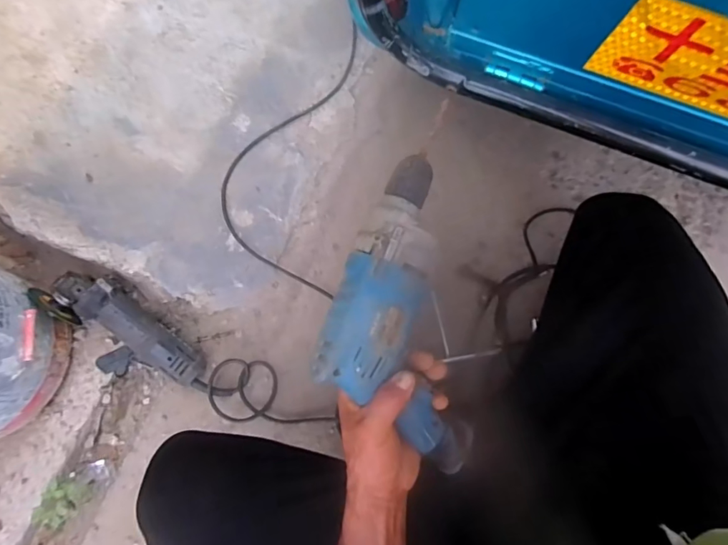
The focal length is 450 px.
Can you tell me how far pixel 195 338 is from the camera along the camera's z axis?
82.7 cm

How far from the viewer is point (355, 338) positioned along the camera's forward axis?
0.40m

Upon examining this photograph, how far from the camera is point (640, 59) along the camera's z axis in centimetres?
37.2

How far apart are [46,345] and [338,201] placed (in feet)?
1.78

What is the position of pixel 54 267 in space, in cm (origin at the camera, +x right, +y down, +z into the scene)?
(-56.6, -1.2, 80.1)

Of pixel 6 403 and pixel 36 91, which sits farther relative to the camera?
pixel 36 91

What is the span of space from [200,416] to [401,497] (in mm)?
484

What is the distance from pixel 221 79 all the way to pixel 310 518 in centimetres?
72.2

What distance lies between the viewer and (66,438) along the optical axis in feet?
2.56

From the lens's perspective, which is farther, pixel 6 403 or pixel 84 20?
pixel 84 20

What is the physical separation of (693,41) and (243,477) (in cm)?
60.4

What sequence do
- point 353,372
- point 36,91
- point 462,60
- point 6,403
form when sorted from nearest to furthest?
point 353,372
point 462,60
point 6,403
point 36,91

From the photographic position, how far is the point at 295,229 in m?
0.82

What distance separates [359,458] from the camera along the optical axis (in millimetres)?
407

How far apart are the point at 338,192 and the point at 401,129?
0.17 meters

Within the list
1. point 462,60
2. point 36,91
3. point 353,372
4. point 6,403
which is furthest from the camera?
point 36,91

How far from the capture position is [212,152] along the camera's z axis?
2.550 feet

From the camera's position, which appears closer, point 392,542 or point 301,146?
point 392,542

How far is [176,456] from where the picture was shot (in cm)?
50.9

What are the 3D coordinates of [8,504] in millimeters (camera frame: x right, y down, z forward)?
(-606, 390, 787)

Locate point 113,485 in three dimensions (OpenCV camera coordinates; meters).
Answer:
(-0.427, 0.356, 0.788)

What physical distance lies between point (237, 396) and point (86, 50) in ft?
2.23

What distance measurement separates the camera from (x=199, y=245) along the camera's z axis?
78.1 cm
